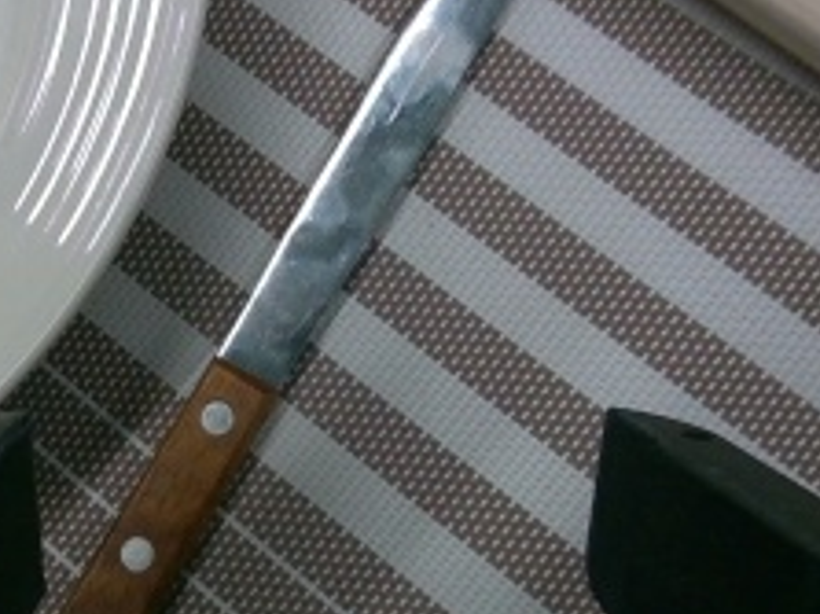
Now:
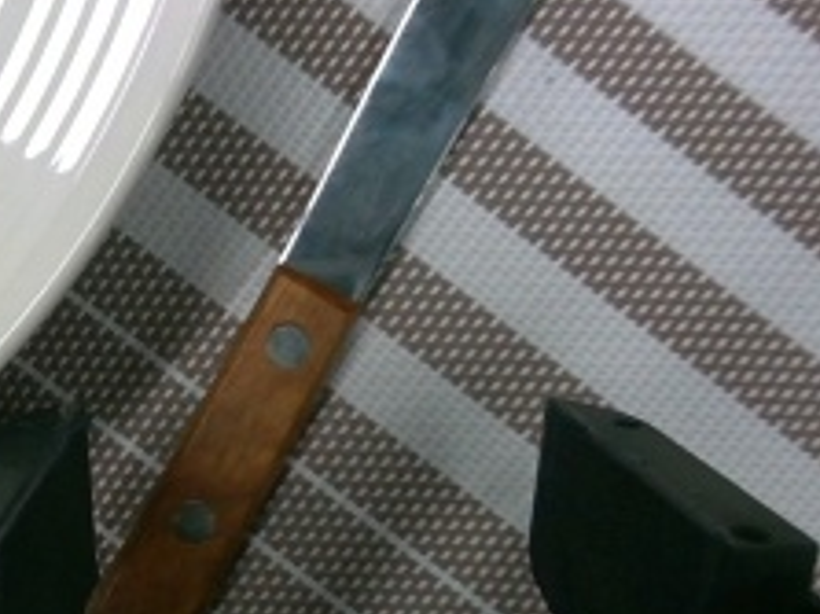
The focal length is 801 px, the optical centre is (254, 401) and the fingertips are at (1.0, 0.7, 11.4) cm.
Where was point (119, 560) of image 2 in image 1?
[77, 587]
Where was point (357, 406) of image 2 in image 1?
[278, 471]
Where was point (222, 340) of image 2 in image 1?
[173, 415]
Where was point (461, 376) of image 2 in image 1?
[361, 450]
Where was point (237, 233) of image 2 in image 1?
[188, 333]
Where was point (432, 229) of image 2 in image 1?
[339, 335]
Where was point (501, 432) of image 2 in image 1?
[394, 496]
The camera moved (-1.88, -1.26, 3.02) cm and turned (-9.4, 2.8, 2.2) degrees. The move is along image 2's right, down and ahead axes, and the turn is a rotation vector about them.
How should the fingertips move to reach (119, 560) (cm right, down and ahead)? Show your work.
Match in image 1: (77, 587)
Lens distortion: small
With the camera's turn undone = (77, 587) rotated by (9.4, -2.8, -2.2) degrees = (45, 461)
Shift in y = 461 - 560 = -99 px
Pixels from centre = 461 - 401 = 60 px
Depth = (focal length * move down - pixels from centre * move ahead) / shift = (801 * (-1.26) - 60 * 3.02) / (-99) = (-1009.26 - 181.2) / (-99) = -1190.46 / (-99) = 12.0 cm
Right of the camera = (x - centre x) * depth / focal length = (119 - 254) * 12.0 / 801 = -2.0 cm
Down from the camera = (y - centre y) * depth / focal length = (560 - 401) * 12.0 / 801 = 2.4 cm
Offset = (right, down, depth) - fingertips = (-2.0, 2.4, 12.0) - (1.0, 0.7, 11.4) = (-3.0, 1.7, 0.6) cm
Between the fingers? maybe
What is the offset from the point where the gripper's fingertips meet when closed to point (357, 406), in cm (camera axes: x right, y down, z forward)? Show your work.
Match in image 1: (278, 471)
Lens distortion: small
With the camera's turn undone = (278, 471) rotated by (9.4, -2.8, -2.2) degrees = (239, 339)
Shift in x = 239 - 357 = -118 px
Pixels from centre = 239 - 254 = -15 px
Depth = (focal length * move right - pixels from centre * move ahead) / shift = (801 * (-1.88) - (-15) * 3.02) / (-118) = (-1505.88 - (-45.3)) / (-118) = -1460.58 / (-118) = 12.4 cm
Right of the camera = (x - centre x) * depth / focal length = (357 - 254) * 12.4 / 801 = 1.6 cm
Down from the camera = (y - centre y) * depth / focal length = (406 - 401) * 12.4 / 801 = 0.1 cm
Offset = (right, down, depth) - fingertips = (1.6, 0.1, 12.4) - (1.0, 0.7, 11.4) = (0.6, -0.6, 1.0) cm
Between the fingers? maybe
